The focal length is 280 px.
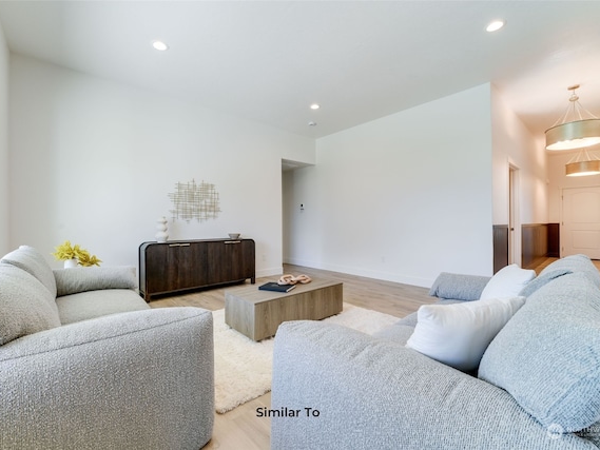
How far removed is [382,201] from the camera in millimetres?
4999

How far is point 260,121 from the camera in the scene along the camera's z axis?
16.7 ft

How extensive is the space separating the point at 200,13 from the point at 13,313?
8.59ft

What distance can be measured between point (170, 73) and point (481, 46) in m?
3.53

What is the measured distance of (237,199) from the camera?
4.81 meters

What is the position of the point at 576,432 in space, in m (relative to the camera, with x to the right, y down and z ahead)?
(0.54, 0.41, 0.57)

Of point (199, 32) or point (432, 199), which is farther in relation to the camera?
point (432, 199)

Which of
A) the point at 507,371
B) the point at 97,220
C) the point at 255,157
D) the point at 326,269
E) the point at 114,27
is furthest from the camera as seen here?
the point at 326,269

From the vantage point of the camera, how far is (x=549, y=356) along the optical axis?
1.96 ft

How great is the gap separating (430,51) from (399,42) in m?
0.42

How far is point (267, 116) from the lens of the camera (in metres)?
4.84

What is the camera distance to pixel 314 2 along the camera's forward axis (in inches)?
91.1

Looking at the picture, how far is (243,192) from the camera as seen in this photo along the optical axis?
4883 mm

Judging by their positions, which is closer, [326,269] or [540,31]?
[540,31]

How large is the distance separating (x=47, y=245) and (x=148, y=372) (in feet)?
10.5

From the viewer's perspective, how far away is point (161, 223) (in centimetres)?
371

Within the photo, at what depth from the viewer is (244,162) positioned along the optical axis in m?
4.90

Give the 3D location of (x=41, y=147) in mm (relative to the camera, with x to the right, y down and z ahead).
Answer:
(-3021, -911, 3082)

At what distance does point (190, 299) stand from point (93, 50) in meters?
3.06

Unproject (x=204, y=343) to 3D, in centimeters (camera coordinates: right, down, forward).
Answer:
(-42, 51, 119)

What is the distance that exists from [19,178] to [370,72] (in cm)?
427

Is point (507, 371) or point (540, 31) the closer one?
point (507, 371)

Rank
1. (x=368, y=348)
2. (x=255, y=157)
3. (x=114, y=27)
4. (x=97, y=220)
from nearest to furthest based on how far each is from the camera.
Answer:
1. (x=368, y=348)
2. (x=114, y=27)
3. (x=97, y=220)
4. (x=255, y=157)
